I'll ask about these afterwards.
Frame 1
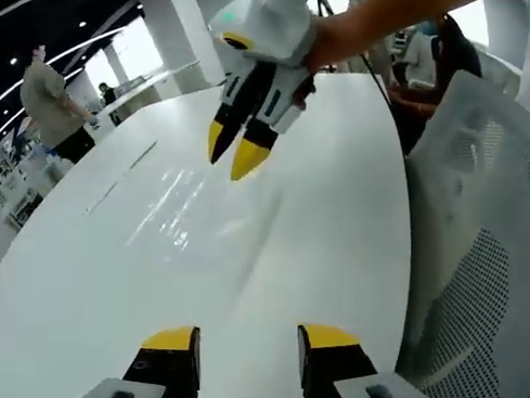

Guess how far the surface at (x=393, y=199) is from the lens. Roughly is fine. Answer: 25cm
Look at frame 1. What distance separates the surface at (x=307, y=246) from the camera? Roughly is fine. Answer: 24cm
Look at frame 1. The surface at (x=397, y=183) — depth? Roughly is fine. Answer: 27cm
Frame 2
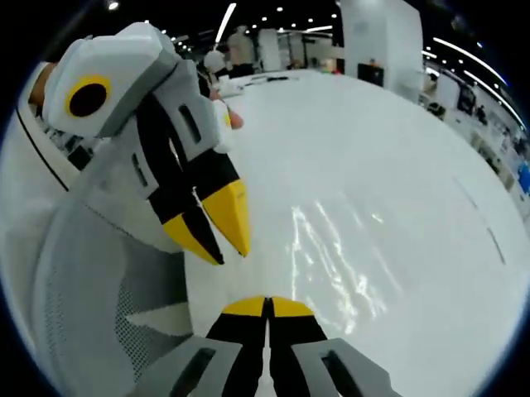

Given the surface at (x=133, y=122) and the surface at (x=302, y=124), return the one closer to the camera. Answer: the surface at (x=133, y=122)
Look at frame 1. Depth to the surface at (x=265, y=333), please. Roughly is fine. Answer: 18cm
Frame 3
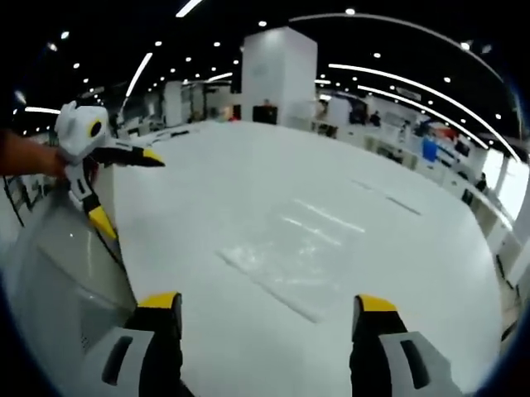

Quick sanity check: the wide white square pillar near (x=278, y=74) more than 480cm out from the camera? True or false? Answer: false
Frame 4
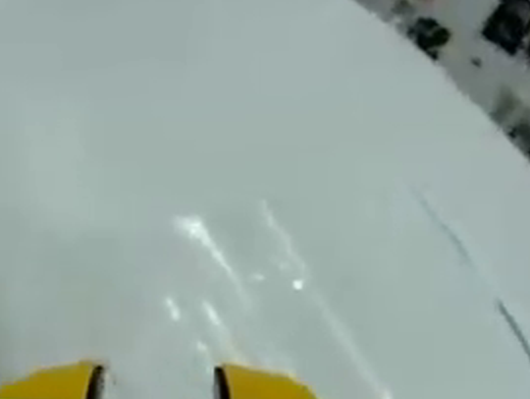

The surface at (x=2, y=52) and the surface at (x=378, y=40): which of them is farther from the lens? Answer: the surface at (x=378, y=40)
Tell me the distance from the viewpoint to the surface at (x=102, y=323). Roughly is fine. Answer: 19cm
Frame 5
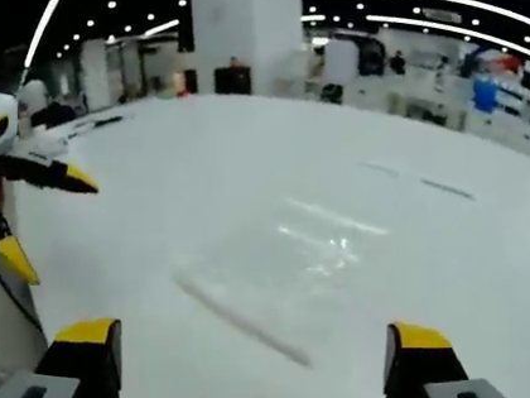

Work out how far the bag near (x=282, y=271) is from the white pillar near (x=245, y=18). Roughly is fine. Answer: 261cm
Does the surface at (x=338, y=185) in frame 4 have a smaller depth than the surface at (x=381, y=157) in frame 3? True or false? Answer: true
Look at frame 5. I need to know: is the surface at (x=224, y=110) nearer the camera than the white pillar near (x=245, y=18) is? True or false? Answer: true
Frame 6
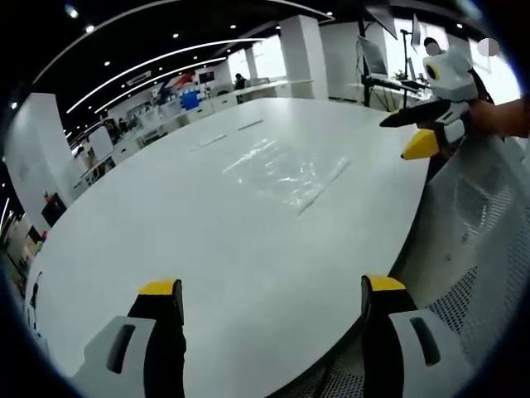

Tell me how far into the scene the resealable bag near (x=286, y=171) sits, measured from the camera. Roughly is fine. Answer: 32cm
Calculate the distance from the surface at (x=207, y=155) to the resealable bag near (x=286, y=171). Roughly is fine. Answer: 26cm
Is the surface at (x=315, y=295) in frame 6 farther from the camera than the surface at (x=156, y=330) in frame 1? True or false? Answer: false
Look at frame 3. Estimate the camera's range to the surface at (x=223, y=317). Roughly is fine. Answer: 16cm
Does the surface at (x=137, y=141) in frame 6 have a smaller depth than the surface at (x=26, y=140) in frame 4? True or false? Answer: false
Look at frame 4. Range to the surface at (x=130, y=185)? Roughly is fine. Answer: 25cm
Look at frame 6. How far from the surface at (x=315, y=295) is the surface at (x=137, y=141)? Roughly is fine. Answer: 256cm
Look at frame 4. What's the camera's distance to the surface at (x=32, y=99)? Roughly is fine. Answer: 26cm
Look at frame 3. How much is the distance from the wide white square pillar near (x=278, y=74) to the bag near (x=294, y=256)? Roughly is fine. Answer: 264cm
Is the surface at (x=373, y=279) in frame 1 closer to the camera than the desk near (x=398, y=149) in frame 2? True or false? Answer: true
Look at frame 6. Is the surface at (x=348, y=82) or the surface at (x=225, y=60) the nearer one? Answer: the surface at (x=348, y=82)
